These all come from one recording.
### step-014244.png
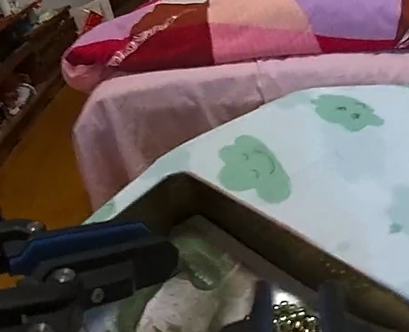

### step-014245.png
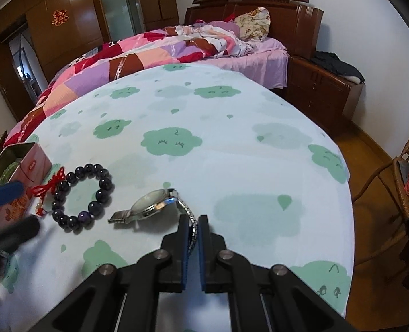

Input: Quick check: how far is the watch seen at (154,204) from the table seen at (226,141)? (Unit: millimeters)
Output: Measured point to point, the watch seen at (154,204) and the table seen at (226,141) are 98 mm apart.
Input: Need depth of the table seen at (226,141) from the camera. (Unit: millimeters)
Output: Seen from the camera, the table seen at (226,141) lies at a depth of 179 mm.
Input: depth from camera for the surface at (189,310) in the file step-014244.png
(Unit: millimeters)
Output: The scene depth at the surface at (189,310) in the file step-014244.png is 193 mm.
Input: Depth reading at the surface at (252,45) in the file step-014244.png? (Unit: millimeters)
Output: The camera is separated from the surface at (252,45) in the file step-014244.png by 723 mm.
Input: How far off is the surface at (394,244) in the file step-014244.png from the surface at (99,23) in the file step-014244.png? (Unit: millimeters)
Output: The surface at (99,23) in the file step-014244.png and the surface at (394,244) in the file step-014244.png sit about 2948 mm from each other.
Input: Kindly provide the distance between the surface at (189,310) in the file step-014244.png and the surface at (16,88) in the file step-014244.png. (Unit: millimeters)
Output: The estimated distance from the surface at (16,88) in the file step-014244.png to the surface at (189,310) in the file step-014244.png is 1953 mm.
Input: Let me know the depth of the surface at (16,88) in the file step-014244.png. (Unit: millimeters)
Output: Seen from the camera, the surface at (16,88) in the file step-014244.png lies at a depth of 1801 mm.
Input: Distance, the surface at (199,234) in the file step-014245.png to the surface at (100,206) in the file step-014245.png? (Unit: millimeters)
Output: The straight-line distance between the surface at (199,234) in the file step-014245.png and the surface at (100,206) in the file step-014245.png is 101 mm.
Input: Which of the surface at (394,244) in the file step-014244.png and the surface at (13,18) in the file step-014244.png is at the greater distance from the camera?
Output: Of the surface at (394,244) in the file step-014244.png and the surface at (13,18) in the file step-014244.png, the camera is farther from the surface at (13,18) in the file step-014244.png.
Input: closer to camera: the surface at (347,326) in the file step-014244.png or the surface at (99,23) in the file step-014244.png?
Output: Between the surface at (99,23) in the file step-014244.png and the surface at (347,326) in the file step-014244.png, the nearer to the camera turns out to be the surface at (347,326) in the file step-014244.png.
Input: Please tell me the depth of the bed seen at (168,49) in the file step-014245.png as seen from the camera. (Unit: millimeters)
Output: The camera's distance to the bed seen at (168,49) in the file step-014245.png comes out to 843 mm.
